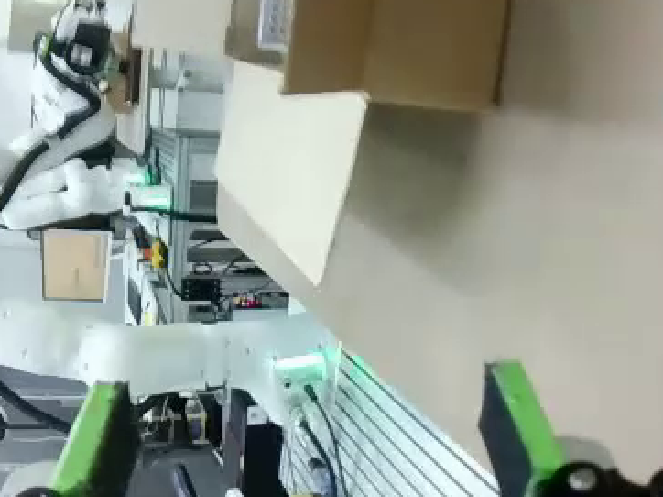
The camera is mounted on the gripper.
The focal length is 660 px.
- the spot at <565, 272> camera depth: 15.2 in
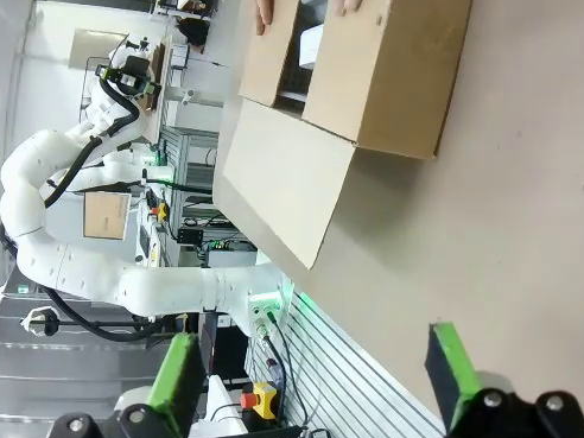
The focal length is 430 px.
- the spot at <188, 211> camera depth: 95.9 in
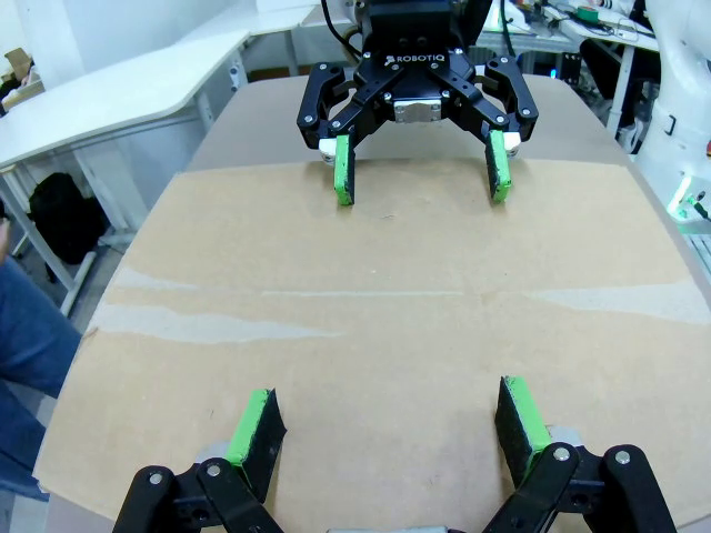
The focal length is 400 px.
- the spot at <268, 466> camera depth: 4.6 in
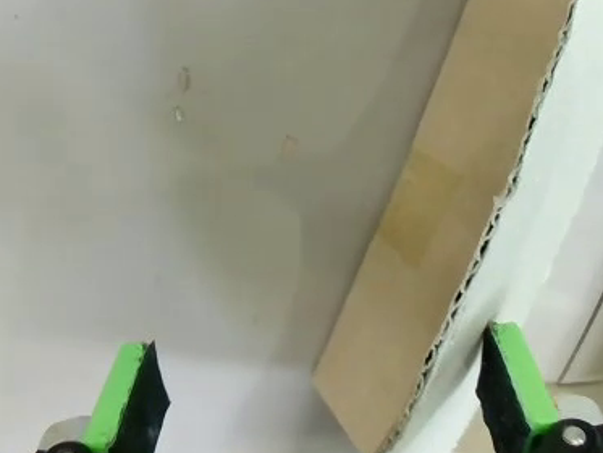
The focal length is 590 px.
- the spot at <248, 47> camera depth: 9.3 in
